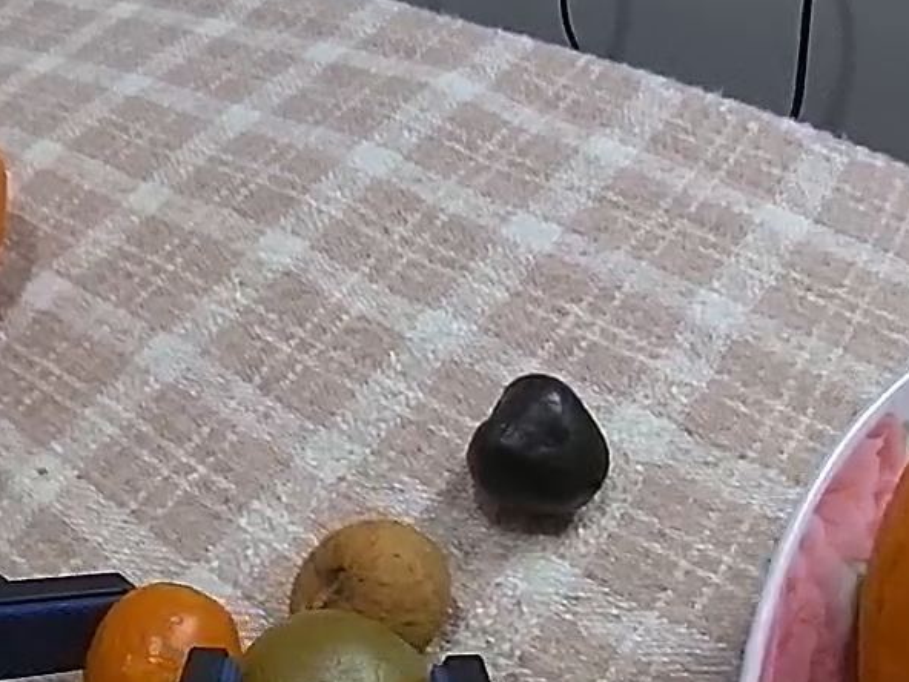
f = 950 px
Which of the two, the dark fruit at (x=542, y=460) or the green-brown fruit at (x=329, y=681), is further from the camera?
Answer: The dark fruit
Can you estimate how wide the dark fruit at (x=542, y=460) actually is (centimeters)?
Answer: 2.3cm
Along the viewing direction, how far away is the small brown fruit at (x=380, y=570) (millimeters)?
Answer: 150mm
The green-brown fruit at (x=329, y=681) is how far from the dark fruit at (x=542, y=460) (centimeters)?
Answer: 6.3cm
